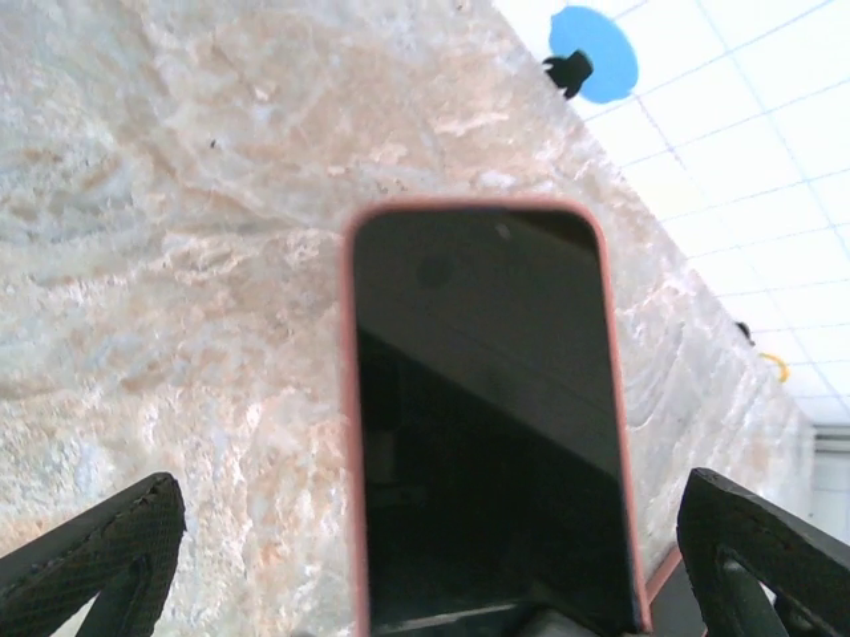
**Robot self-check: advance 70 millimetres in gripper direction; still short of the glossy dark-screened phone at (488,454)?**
No

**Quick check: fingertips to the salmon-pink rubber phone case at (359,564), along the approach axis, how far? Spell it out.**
Eleven millimetres

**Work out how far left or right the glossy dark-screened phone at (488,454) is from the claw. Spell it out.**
Right: fifteen millimetres

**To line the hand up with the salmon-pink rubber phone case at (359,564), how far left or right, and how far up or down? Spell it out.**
Left: sixteen millimetres / down: thirty-three millimetres

